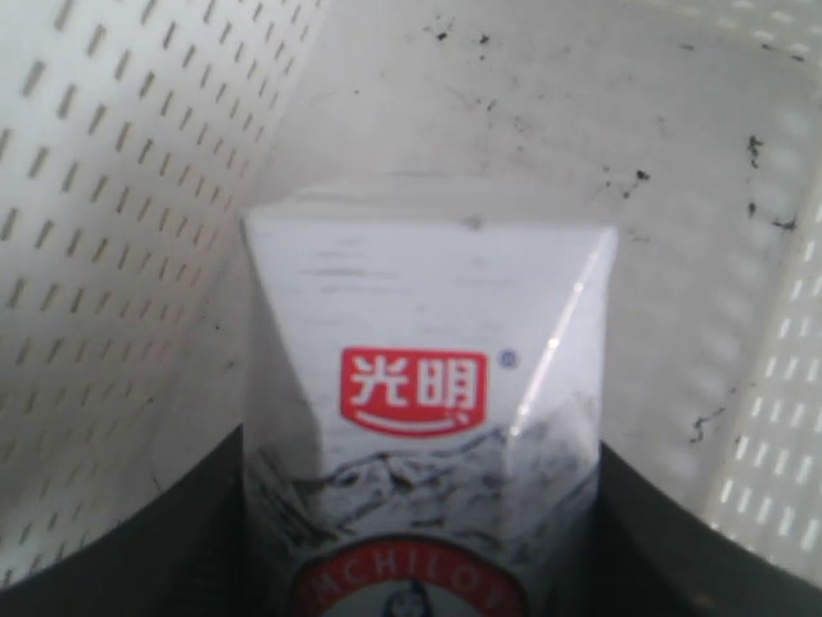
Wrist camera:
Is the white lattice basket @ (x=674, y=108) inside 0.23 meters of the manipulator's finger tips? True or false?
true
